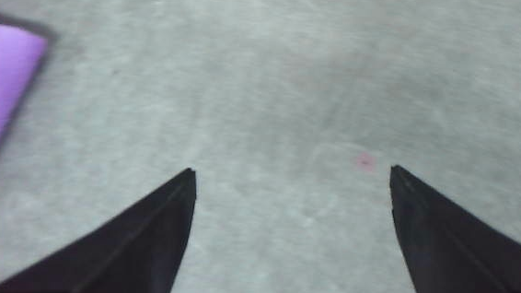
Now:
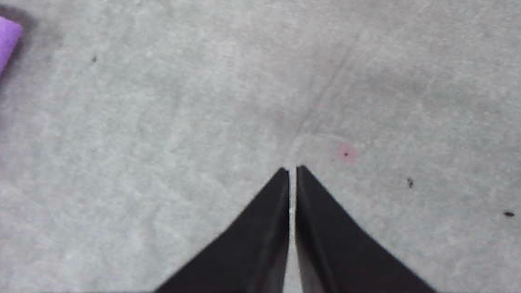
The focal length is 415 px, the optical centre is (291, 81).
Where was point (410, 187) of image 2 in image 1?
hidden
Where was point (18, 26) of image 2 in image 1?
[41, 40]
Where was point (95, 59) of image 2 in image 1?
[116, 72]
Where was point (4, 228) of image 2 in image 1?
[28, 238]
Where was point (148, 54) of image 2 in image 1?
[168, 66]
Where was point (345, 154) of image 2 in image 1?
[364, 162]
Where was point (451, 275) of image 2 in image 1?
hidden
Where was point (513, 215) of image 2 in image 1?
out of view
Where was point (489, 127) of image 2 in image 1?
[510, 135]
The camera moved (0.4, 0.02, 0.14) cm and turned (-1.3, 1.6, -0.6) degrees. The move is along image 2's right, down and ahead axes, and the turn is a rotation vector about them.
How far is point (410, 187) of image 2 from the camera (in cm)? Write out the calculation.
Same point in image 1: hidden, so can't triangulate
Depth: about 22.6 cm
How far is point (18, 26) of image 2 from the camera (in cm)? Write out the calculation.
Same point in image 1: (41, 40)
Lens distortion: small
With the camera's turn undone = (41, 40) rotated by (1.3, -1.6, 0.6) degrees = (25, 27)
Disparity in x = 25 - 18 = 7 px, too small to triangulate
Depth: about 24.2 cm
